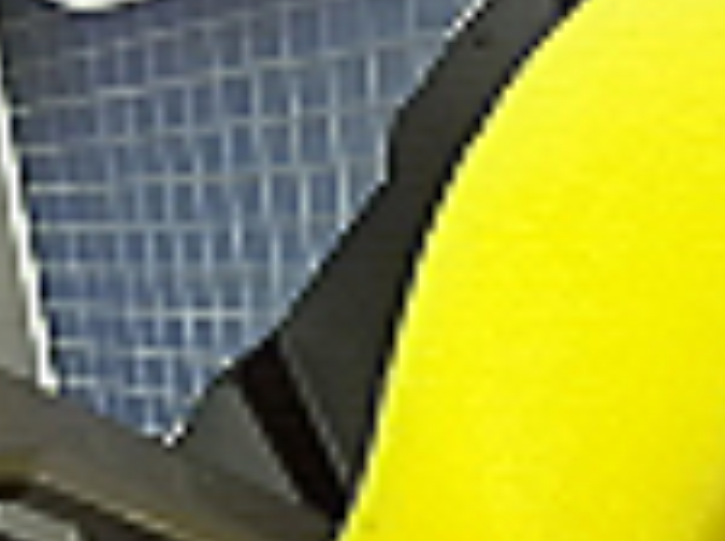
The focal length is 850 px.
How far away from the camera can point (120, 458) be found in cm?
30.6

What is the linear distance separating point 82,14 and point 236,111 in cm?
28.1

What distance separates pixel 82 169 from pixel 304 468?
715mm

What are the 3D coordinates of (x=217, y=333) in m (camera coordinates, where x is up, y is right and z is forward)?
(-0.074, -0.165, 1.013)

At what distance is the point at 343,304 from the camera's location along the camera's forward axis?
0.56 metres

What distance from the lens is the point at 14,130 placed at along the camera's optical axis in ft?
3.98

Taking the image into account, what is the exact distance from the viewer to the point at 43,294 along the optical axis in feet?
4.06

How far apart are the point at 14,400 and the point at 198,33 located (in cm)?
71.6

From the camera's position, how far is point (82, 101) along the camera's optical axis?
1102mm

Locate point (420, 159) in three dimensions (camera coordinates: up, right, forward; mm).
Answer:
(58, 31, 444)

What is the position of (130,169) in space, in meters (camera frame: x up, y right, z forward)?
(0.120, -0.273, 1.064)

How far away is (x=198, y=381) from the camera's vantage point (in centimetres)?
104.9

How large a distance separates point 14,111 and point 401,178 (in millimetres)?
903

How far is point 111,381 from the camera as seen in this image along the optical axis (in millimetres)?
1166

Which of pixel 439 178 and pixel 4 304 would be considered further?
pixel 4 304

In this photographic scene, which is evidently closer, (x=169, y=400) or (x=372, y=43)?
(x=372, y=43)

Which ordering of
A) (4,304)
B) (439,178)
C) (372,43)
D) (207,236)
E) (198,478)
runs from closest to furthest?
1. (198,478)
2. (439,178)
3. (372,43)
4. (207,236)
5. (4,304)

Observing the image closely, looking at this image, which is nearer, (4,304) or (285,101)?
(285,101)

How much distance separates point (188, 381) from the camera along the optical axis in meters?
1.06

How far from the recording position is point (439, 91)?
0.43 metres

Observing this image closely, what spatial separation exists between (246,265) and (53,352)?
1.437 feet

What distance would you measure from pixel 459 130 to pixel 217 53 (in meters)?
0.57

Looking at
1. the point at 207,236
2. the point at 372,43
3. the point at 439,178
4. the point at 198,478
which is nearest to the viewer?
the point at 198,478
